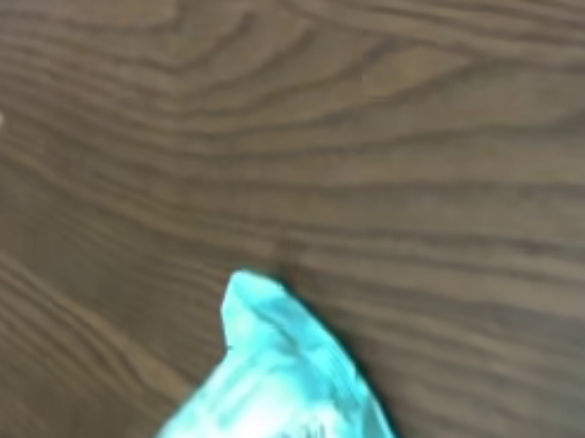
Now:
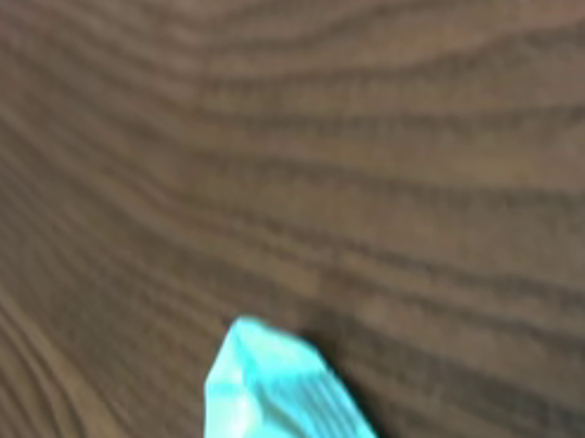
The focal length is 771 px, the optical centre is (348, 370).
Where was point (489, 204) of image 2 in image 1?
[361, 193]
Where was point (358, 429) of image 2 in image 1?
[307, 320]
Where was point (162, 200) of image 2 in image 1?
[166, 212]
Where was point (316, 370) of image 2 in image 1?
[281, 294]
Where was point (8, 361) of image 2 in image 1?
[65, 335]
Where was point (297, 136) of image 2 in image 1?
[250, 165]
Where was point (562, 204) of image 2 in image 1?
[397, 189]
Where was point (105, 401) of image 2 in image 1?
[145, 345]
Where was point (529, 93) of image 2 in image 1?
[374, 132]
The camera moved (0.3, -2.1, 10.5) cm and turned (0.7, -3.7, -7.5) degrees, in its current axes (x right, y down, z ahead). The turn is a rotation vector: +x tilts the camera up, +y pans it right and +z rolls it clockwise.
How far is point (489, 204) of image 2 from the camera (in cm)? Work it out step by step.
In image 1: (361, 193)
Lens distortion: small
Without the rotation = (361, 193) rotated by (-0.7, 3.7, 7.5) degrees = (433, 209)
Disparity in x = 433 - 489 = -56 px
Pixels from centre = 433 - 348 = 85 px
Depth = (focal length × move right - pixels from centre × move ahead) / disparity = (771 × 0.3 - 85 × 10.5) / (-56) = (231.3 - 892.5) / (-56) = -661.2 / (-56) = 11.8 cm
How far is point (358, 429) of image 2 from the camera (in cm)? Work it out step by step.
In image 1: (307, 320)
Lens distortion: small
Without the rotation = (307, 320) rotated by (-0.7, 3.7, 7.5) degrees = (363, 328)
Disparity in y = 328 - 429 = -101 px
Pixels from centre = 328 - 370 = -42 px
Depth = (focal length × move down - pixels from centre × move ahead) / disparity = (771 × (-2.1) - (-42) × 10.5) / (-101) = (-1619.1 - (-441)) / (-101) = -1178.1 / (-101) = 11.7 cm
